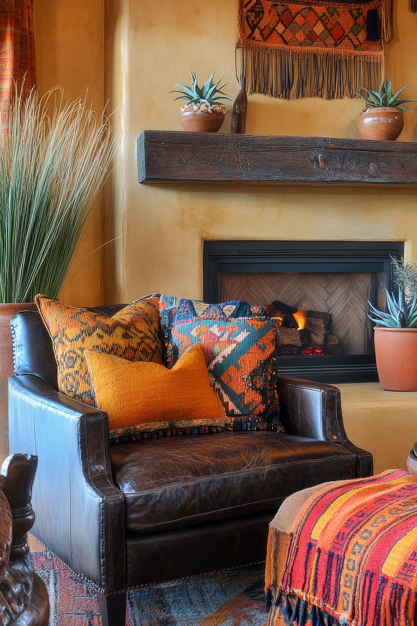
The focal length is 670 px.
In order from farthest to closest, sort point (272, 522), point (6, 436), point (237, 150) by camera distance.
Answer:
point (237, 150)
point (6, 436)
point (272, 522)

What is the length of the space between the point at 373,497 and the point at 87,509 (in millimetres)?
683

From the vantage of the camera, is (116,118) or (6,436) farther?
(116,118)

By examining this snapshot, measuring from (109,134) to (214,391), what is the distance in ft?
6.15

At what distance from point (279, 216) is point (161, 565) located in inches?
82.3

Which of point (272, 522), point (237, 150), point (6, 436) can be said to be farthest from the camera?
point (237, 150)

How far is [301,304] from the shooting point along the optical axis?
361cm

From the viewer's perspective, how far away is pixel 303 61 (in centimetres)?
336

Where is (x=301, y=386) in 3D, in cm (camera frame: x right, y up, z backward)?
(30, -23, -215)

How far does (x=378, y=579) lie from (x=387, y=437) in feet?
6.30

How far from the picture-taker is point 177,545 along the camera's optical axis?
1.67 m

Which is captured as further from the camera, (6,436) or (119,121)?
(119,121)

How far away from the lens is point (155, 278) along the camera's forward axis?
3241mm

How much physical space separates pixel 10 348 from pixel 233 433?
1.08 metres

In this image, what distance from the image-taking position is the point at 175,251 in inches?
128

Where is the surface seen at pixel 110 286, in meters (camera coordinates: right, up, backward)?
(-0.51, 0.14, -3.48)

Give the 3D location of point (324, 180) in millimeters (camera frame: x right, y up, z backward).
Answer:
(555, 634, -3179)

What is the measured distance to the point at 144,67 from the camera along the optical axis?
319 cm

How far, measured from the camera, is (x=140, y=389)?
191cm

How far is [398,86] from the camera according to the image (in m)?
3.48

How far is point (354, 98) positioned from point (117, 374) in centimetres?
222

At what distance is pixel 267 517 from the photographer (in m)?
1.81

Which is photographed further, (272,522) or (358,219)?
(358,219)
